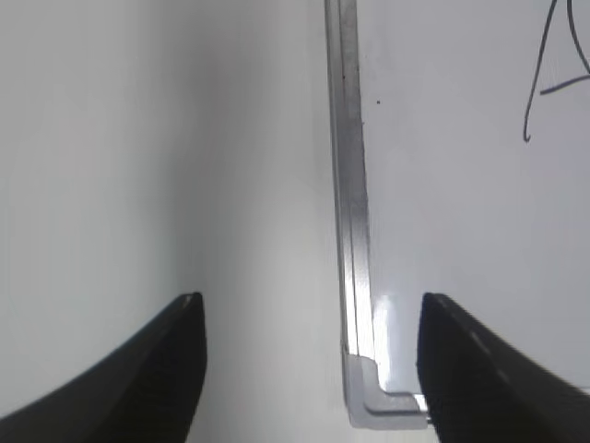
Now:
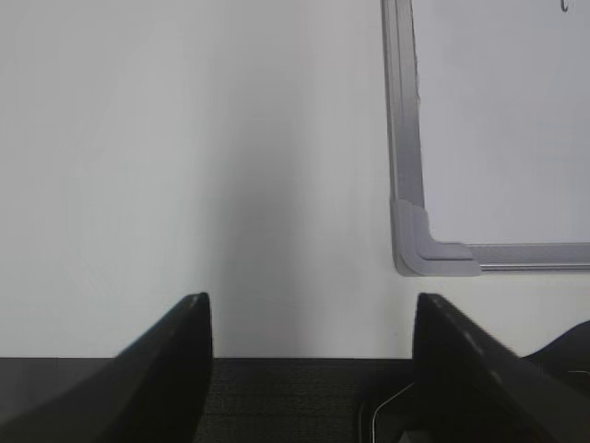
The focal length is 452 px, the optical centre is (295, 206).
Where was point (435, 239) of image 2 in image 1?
[385, 390]
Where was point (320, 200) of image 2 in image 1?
[268, 349]
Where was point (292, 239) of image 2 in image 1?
[241, 391]
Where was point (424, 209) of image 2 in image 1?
[374, 359]
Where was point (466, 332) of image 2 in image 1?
on the gripper
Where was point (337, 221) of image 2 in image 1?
[287, 372]
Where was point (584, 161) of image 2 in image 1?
[533, 308]
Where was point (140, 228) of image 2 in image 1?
hidden
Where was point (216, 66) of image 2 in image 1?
[148, 197]
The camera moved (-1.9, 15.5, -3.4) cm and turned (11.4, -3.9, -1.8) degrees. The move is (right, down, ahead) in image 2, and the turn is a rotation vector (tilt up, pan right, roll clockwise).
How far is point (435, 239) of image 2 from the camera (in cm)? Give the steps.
In image 1: (385, 390)
Lens distortion: small
Without the rotation = (385, 390) rotated by (-11.4, 3.9, 1.8) degrees = (422, 514)
Parallax in y = 514 - 239 = 275 px
Pixels from centre = 514 - 206 = 308 px
Depth = (focal length * move down - pixels from centre * move ahead) / parallax = (452 * 15.5 - 308 * (-3.4)) / 275 = (7006 - (-1047.2)) / 275 = 8053.2 / 275 = 29.3 cm
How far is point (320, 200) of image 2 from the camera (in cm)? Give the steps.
In image 1: (268, 349)
Lens distortion: small
Without the rotation = (268, 349) rotated by (-11.4, 3.9, 1.8) degrees = (292, 455)
Parallax in y = 455 - 200 = 255 px
Pixels from centre = 455 - 206 = 249 px
Depth = (focal length * move down - pixels from centre * move ahead) / parallax = (452 * 15.5 - 249 * (-3.4)) / 255 = (7006 - (-846.6)) / 255 = 7852.6 / 255 = 30.8 cm
